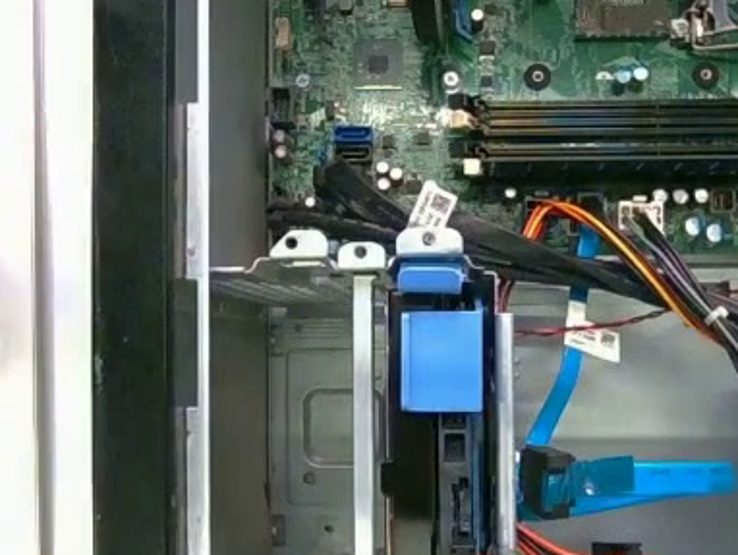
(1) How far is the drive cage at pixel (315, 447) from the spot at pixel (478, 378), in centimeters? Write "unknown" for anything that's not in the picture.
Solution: 17.5 centimeters.
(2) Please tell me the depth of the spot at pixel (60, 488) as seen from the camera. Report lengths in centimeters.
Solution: 37.4 centimeters.
